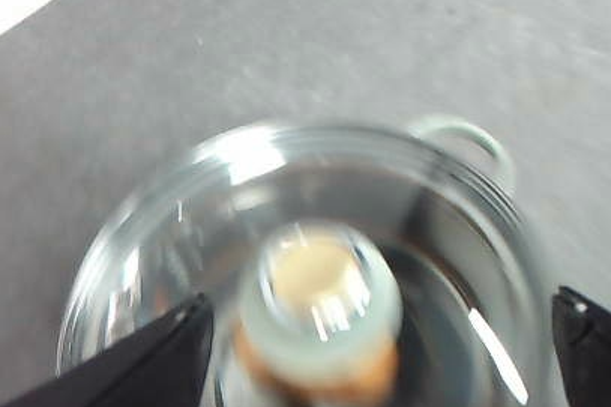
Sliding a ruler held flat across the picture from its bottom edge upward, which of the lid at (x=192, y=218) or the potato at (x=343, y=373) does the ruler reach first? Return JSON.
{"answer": "the potato"}
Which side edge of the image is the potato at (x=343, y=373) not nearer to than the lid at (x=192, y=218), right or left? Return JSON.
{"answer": "left"}
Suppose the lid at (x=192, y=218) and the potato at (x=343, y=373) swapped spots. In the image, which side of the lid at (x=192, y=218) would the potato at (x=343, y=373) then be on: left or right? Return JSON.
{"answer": "left"}
